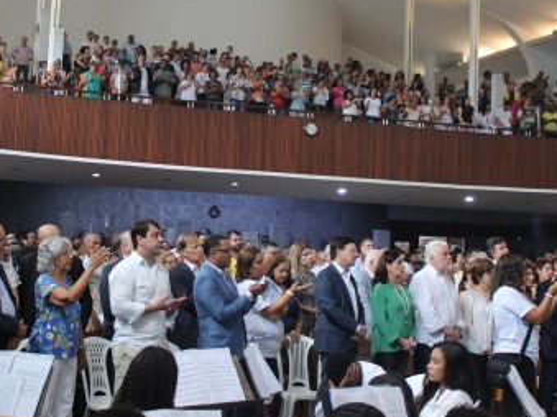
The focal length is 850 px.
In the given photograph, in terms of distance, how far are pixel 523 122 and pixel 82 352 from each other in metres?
13.4

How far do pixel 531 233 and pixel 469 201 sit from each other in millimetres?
4084

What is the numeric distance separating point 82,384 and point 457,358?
10.0ft

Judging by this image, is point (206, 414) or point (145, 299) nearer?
point (206, 414)

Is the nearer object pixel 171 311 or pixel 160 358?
pixel 160 358

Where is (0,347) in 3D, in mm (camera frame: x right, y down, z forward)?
(-1776, 892, 5342)

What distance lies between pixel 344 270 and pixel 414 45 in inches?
711

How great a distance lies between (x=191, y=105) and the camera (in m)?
14.9

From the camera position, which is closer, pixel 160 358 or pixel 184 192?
pixel 160 358

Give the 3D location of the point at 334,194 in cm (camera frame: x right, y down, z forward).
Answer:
(117, -30, 1821)

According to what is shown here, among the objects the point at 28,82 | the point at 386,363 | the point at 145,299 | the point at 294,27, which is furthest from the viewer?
the point at 294,27

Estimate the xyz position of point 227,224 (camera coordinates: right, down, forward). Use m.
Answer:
(-1.20, 0.36, 19.86)

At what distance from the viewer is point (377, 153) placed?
626 inches

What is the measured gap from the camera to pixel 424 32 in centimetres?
2334

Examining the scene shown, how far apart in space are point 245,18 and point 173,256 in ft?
44.5

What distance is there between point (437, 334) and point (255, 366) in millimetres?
2448

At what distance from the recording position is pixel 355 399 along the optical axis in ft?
13.0

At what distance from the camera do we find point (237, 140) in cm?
1512

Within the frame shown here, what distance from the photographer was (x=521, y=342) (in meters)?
6.91

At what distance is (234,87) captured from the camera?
1571cm

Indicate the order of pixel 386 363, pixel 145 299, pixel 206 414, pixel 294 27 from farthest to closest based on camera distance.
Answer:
pixel 294 27
pixel 386 363
pixel 145 299
pixel 206 414

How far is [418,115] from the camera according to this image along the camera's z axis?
16478 millimetres

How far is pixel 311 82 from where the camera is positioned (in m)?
17.1
